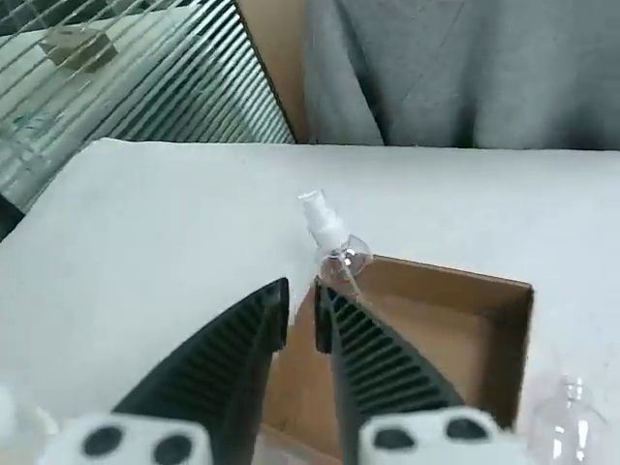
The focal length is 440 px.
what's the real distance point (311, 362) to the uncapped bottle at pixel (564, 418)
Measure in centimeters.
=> It comes to 18.8 cm.
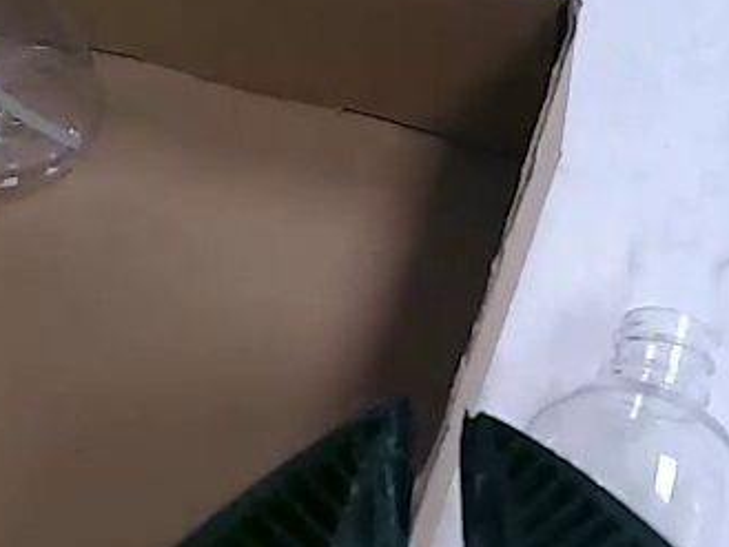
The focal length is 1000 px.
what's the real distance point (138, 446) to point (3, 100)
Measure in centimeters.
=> It comes to 8.0 cm.
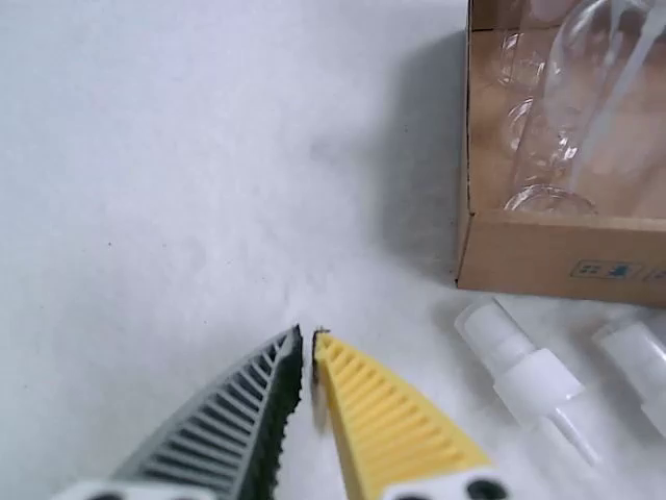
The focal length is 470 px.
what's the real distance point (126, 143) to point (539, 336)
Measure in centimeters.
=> It comes to 20.4 cm.
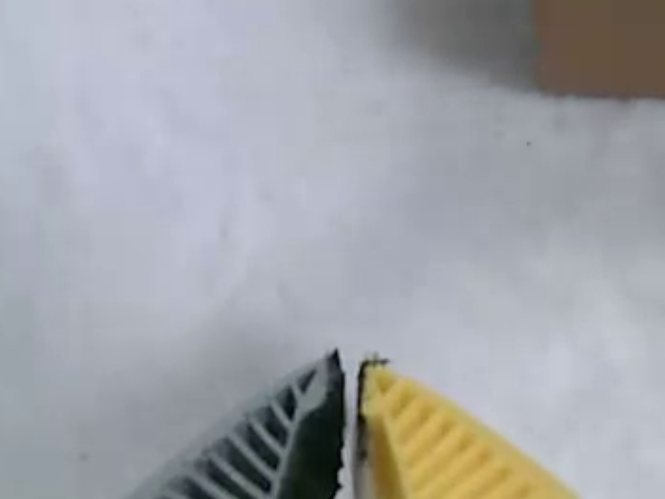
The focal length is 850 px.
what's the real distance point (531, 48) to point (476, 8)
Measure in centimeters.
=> It comes to 1.6 cm.
